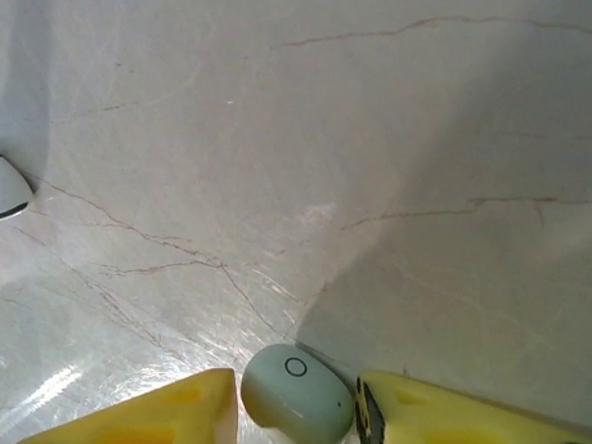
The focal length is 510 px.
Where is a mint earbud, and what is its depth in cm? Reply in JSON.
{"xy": [296, 397], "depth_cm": 9.0}
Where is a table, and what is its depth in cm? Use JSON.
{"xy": [425, 88], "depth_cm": 6.3}
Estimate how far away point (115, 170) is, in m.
0.11
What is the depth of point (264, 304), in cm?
9.8
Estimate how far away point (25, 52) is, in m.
0.11
